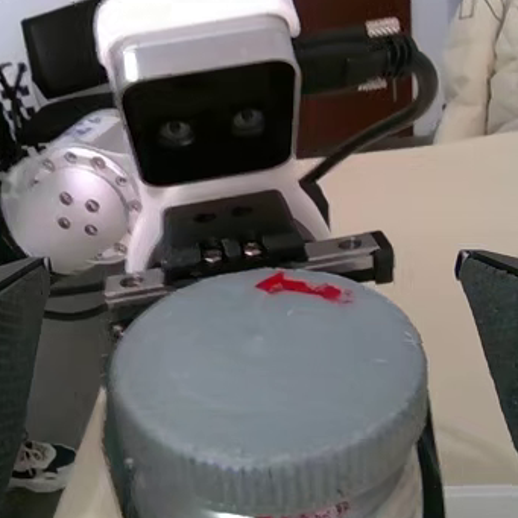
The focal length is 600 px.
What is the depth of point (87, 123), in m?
0.281
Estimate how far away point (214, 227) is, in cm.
15.5
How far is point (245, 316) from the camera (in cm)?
9.5
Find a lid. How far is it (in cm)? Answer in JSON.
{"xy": [269, 388], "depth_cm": 8.0}
